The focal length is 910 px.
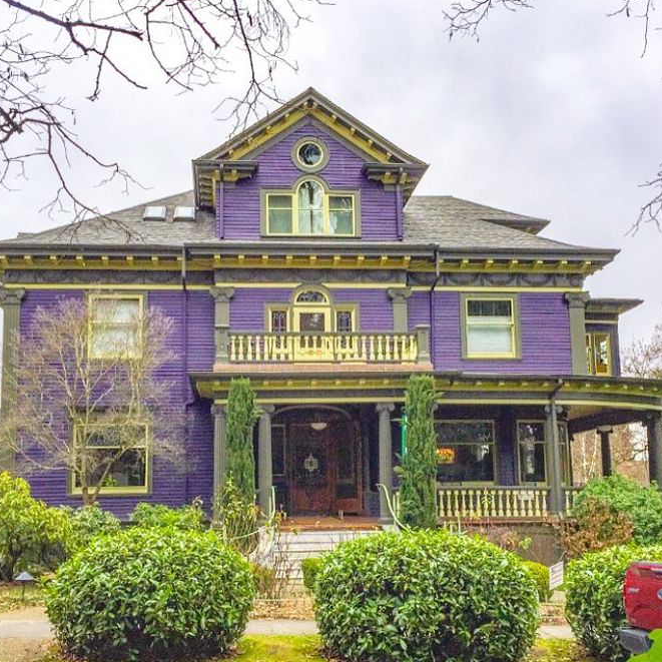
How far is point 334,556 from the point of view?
9.17 meters

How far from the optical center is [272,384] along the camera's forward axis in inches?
728

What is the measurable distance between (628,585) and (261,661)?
3.41 m

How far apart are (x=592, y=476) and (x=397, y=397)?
16.2 feet

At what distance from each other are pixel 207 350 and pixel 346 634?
529 inches

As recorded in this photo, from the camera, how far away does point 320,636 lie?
9015mm

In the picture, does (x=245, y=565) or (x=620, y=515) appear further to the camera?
(x=620, y=515)

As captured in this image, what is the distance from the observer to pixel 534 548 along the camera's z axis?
724 inches

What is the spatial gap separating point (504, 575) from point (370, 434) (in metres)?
12.6

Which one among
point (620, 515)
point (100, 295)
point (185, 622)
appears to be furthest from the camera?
point (100, 295)

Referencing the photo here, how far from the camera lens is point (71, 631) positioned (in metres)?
8.41

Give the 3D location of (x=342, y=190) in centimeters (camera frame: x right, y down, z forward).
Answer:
(27, -344, 2217)

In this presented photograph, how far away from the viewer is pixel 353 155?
2231cm

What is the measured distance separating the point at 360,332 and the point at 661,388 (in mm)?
7021

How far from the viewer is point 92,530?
676 inches

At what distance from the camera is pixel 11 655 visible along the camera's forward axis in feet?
29.4

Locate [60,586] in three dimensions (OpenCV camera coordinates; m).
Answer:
(-2.59, 2.44, 8.71)

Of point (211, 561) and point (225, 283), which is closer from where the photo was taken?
point (211, 561)

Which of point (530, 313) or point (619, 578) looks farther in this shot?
point (530, 313)

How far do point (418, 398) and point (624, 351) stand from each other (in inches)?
847

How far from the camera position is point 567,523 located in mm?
18506

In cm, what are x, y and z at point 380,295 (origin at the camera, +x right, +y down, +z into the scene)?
(117, -83, 2154)

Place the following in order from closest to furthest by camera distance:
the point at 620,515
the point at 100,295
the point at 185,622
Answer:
the point at 185,622
the point at 620,515
the point at 100,295
